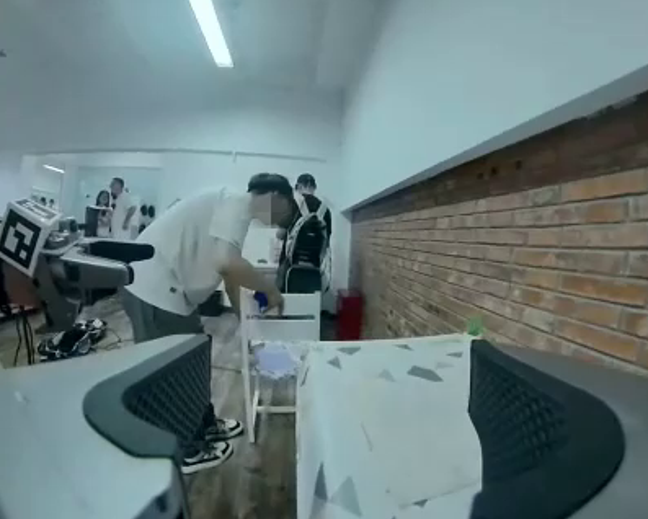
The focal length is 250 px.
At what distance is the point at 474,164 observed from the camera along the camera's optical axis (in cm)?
80.8

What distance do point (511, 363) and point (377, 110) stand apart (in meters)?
1.889

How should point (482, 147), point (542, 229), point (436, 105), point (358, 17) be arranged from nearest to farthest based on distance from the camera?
1. point (542, 229)
2. point (482, 147)
3. point (436, 105)
4. point (358, 17)

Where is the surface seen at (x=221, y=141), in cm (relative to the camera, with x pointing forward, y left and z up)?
(282.2, 136.3, 150.0)

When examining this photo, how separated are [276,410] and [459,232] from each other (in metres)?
1.475

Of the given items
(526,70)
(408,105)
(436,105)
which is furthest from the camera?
(408,105)

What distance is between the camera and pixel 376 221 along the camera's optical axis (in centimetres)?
211.2

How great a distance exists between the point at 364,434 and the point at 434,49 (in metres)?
1.312

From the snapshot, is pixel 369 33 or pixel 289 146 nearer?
pixel 369 33

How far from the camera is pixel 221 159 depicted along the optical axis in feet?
9.408

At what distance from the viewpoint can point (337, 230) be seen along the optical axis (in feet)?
10.207

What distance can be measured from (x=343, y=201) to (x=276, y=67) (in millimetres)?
1923

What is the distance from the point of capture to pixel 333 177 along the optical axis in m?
3.029

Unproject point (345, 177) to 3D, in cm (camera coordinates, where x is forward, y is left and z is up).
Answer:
(276.9, -24.9, 97.3)

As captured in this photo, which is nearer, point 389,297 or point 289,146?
point 389,297

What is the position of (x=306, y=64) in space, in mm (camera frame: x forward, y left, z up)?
(2401, 247, 2346)

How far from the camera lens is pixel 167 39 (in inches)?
71.37

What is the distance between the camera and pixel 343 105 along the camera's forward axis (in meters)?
2.881

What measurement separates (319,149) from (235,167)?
1.105m

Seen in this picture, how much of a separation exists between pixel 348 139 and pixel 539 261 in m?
2.509

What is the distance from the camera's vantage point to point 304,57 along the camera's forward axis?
227.8cm

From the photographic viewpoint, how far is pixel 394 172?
4.258 feet
